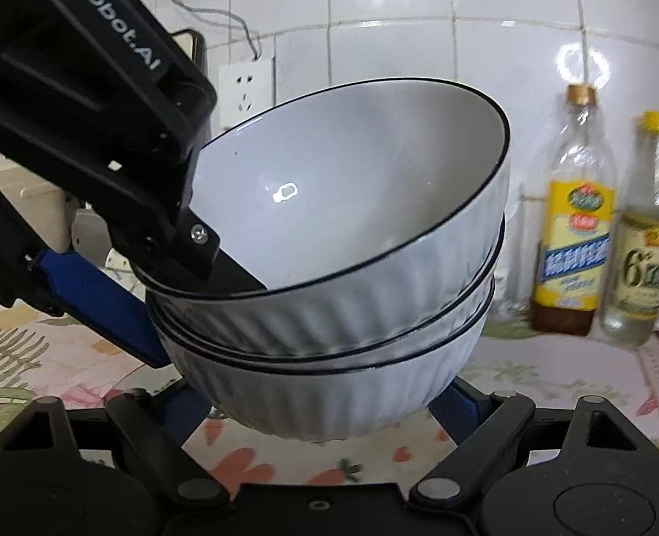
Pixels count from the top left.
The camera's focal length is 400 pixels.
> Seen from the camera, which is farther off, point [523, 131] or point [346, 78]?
When point [523, 131] and point [346, 78] are compared by camera distance, the farther is point [346, 78].
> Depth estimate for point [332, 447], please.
The estimated depth of point [332, 447] from the camera is 8.5 in.
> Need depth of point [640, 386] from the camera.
The camera depth at point [640, 386] is 11.1 in.
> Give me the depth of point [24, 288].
Point [24, 288] lies at roughly 4.3 in from the camera.
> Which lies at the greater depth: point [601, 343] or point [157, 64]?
Looking at point [601, 343] and point [157, 64], the one further back is point [601, 343].
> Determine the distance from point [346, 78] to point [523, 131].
The distance of point [346, 78] from point [523, 131] is about 8.7 in.
